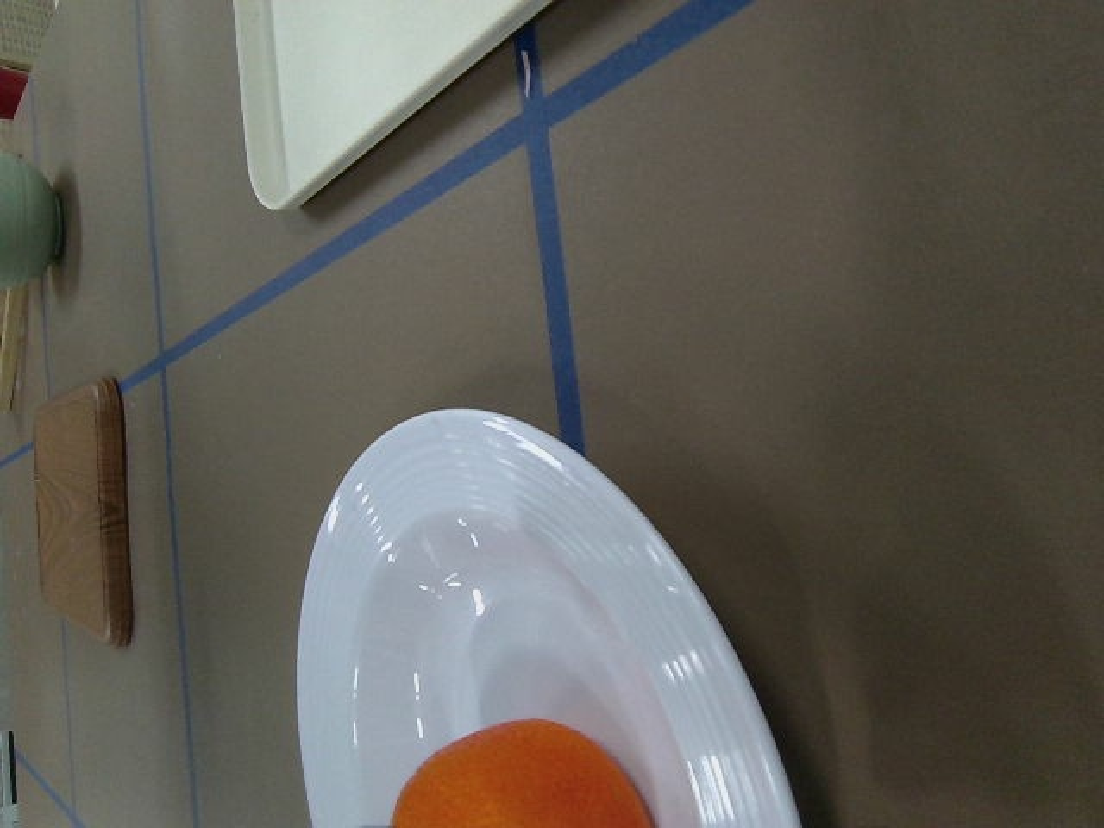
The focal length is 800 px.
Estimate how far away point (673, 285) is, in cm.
21.1
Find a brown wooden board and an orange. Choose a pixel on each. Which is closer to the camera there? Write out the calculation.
Brown wooden board: pixel (78, 426), depth ≈ 68.3 cm
Orange: pixel (530, 771), depth ≈ 20.8 cm
Compare the depths: 20.8 < 68.3
Closer to the camera: orange
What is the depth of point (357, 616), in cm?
28.7
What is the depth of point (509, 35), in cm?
25.8
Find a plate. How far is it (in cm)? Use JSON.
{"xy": [489, 582], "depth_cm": 25.2}
